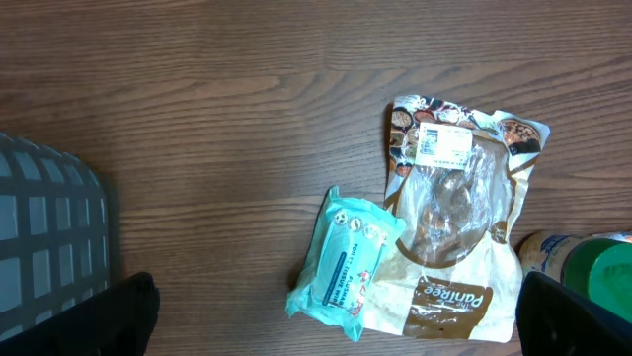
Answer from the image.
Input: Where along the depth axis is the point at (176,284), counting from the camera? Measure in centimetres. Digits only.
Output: 31.0
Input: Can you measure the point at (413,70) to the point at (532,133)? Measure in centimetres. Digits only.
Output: 13.1
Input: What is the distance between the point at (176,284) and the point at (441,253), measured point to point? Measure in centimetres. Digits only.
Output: 25.4
